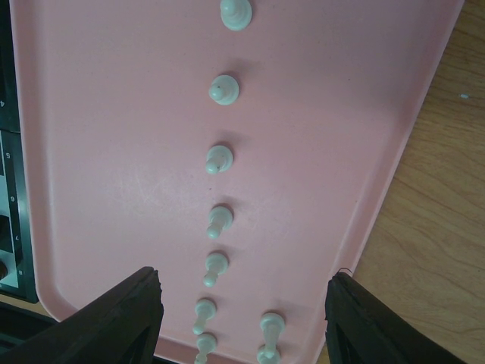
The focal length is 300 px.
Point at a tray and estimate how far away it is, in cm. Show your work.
Pixel: (114, 136)
Edges: (26, 182), (390, 182)
Size in the image = 390 - 26 = 364 px
Actual size: about 22.8 cm
Distance = focal length * actual size / size in the image = 300 * 22.8 / 364 = 18.8 cm
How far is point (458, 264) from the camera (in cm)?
18.0
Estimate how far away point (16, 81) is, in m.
0.173
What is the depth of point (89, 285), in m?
0.237
